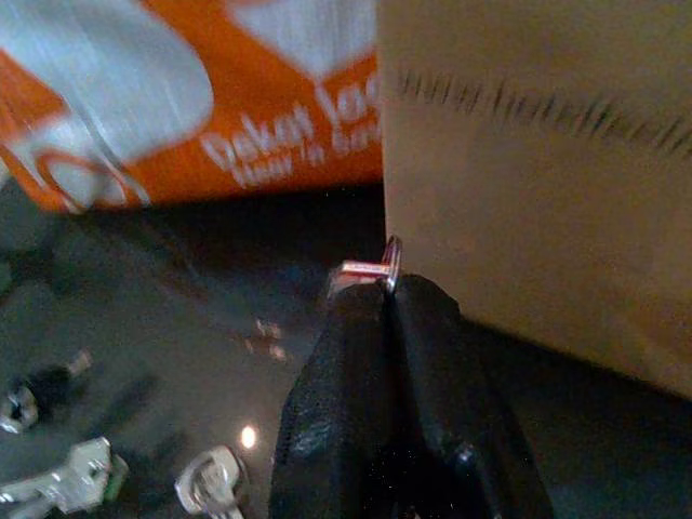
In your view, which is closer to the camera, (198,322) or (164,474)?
(164,474)

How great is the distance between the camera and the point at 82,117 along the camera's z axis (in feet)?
0.71

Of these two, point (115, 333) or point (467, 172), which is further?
point (115, 333)

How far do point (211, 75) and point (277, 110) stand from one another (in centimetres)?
3.1

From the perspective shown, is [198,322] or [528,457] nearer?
[528,457]

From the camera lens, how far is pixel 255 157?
0.726 feet

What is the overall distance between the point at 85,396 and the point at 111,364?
1.9 centimetres

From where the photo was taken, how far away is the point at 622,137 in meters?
0.10

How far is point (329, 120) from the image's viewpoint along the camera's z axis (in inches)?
7.85

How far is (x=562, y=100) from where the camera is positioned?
0.10 m

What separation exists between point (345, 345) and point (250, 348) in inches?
7.13

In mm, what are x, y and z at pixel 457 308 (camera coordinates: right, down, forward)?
(21, 10, 83)

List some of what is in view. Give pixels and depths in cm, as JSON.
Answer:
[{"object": "red-tagged key", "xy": [373, 269], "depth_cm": 10.7}]

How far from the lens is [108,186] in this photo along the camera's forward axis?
254mm

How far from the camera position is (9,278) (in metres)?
0.29

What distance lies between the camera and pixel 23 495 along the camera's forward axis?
0.666ft

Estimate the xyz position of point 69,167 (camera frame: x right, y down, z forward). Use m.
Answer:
(-0.156, -0.049, 0.245)

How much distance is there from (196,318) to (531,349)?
7.15 inches
